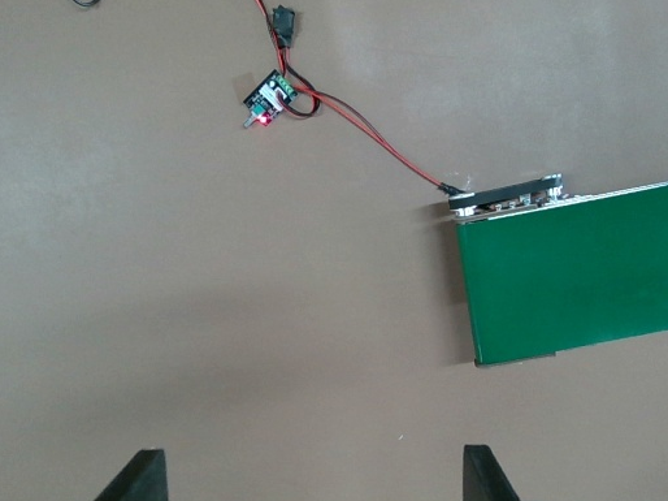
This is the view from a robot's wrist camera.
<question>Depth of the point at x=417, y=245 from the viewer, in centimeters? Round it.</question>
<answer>The point at x=417, y=245 sits about 57cm away.</answer>
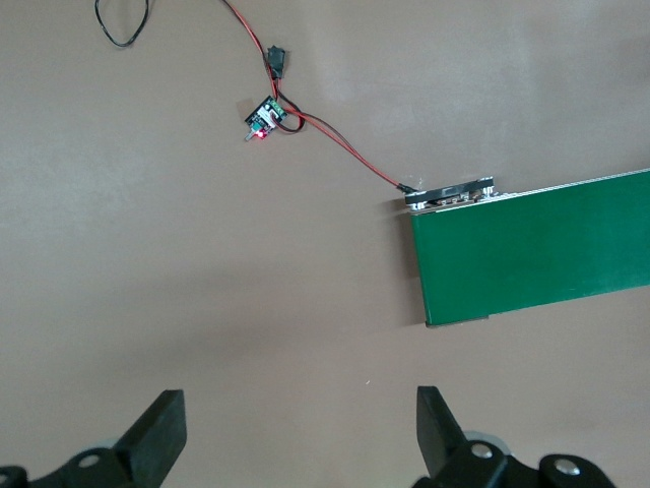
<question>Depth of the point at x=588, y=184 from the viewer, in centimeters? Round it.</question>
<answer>The point at x=588, y=184 sits about 49cm away.</answer>
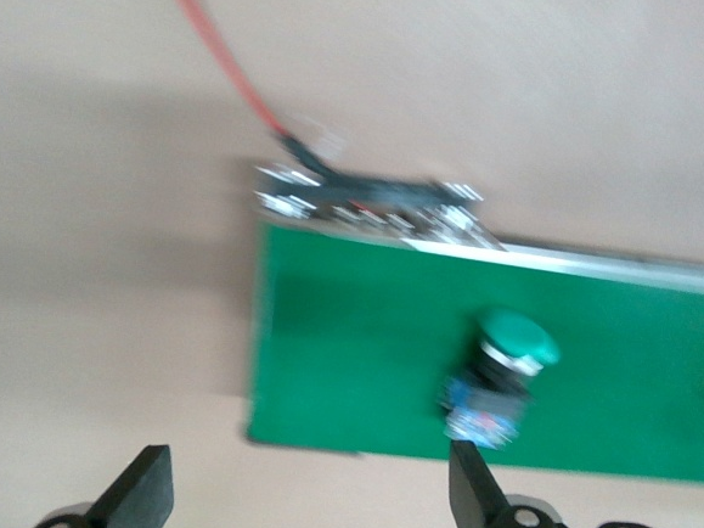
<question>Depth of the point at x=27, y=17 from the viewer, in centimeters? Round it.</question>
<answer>The point at x=27, y=17 sits about 26cm away.</answer>
